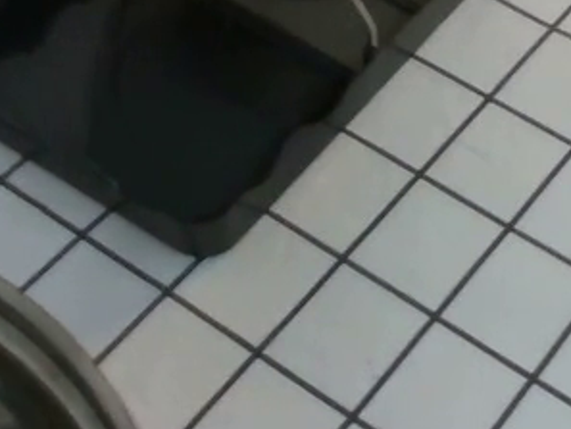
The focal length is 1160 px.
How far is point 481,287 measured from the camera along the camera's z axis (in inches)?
16.20

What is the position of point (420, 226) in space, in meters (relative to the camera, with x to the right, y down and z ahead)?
(0.050, 0.004, 0.428)

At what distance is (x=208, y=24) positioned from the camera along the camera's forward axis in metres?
0.488

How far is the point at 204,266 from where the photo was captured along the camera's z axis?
1.386 feet

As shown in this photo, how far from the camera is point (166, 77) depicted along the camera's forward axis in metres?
0.473

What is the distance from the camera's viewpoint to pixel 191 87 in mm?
469

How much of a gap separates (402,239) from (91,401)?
0.192m

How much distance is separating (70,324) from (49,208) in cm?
5.1

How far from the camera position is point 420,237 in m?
0.425

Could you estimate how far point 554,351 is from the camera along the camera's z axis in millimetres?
395

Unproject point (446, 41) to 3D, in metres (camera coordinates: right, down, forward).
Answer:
(0.067, -0.072, 0.482)

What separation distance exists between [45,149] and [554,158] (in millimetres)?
194

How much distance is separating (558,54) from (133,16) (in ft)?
0.576

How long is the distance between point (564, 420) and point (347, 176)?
12.6 cm

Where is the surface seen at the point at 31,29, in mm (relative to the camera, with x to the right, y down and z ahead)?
(-102, -74, 489)

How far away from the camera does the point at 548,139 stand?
0.450m

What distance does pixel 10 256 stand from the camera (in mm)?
429

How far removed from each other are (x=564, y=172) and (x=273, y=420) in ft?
0.493
